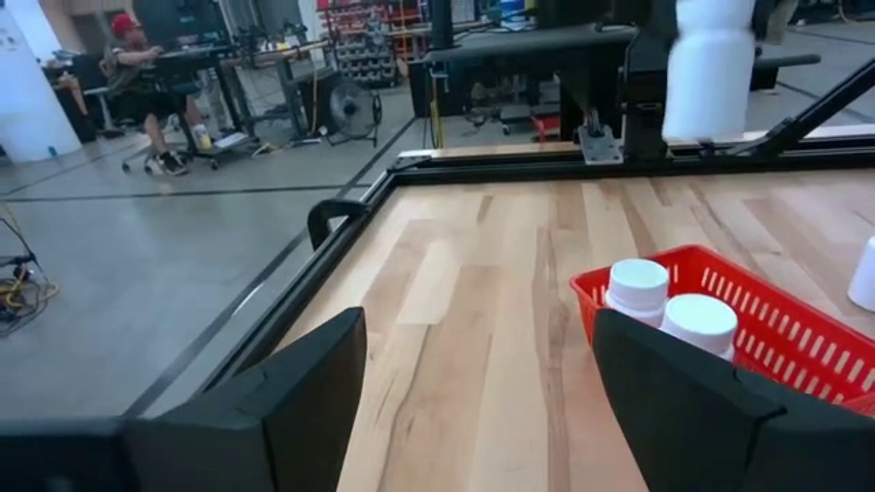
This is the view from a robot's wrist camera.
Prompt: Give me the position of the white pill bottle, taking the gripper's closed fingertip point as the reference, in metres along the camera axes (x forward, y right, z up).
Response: [0.101, 0.122, 0.117]

